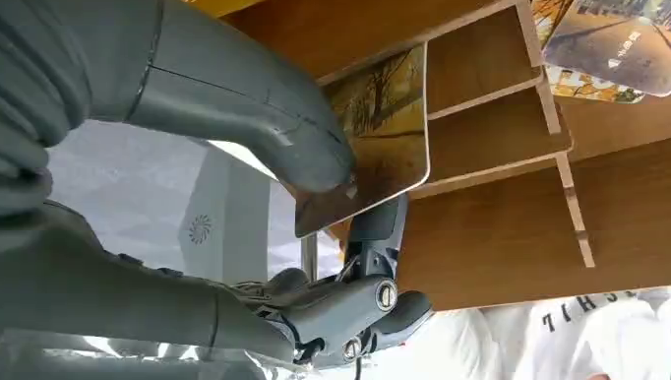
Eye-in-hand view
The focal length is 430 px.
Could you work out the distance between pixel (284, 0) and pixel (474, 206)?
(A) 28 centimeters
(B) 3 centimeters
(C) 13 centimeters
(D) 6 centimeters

C

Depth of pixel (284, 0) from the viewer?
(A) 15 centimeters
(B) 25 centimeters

A

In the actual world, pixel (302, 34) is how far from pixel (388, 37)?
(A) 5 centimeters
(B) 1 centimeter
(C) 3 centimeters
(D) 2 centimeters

C

